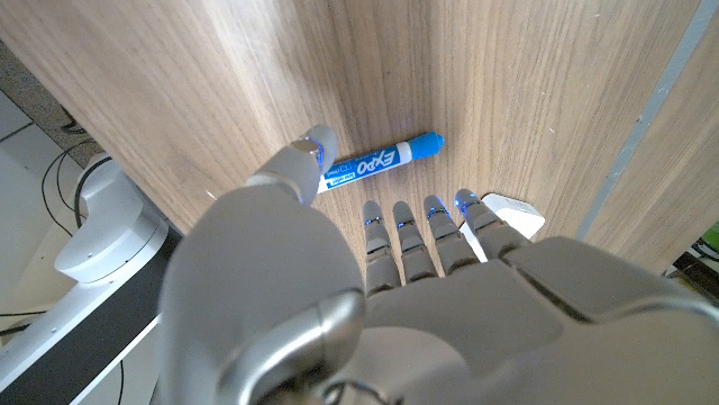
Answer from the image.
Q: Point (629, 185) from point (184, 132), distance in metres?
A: 0.476 m
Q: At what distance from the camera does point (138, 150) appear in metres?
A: 0.176 m
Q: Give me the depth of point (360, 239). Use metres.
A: 0.266 m
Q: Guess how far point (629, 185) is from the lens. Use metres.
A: 0.306 m
